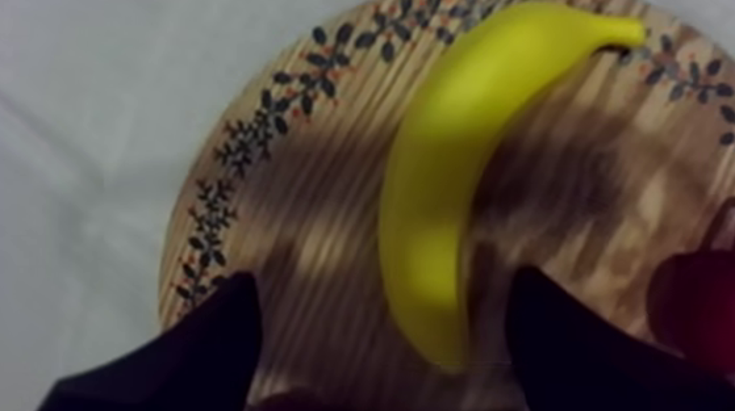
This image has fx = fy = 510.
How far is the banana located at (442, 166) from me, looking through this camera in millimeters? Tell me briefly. Roughly 179 millimetres from the viewpoint.
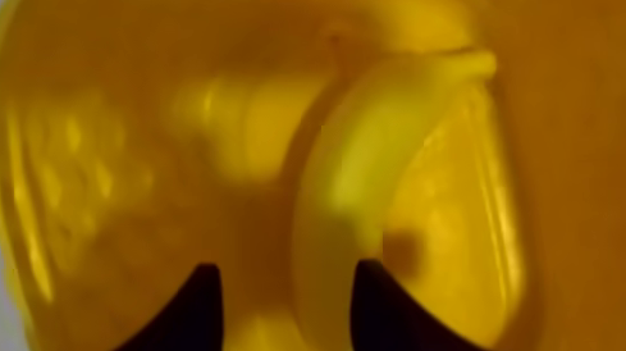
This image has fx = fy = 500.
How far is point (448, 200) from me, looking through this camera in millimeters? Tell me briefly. Roughly 217 millimetres from the viewpoint.
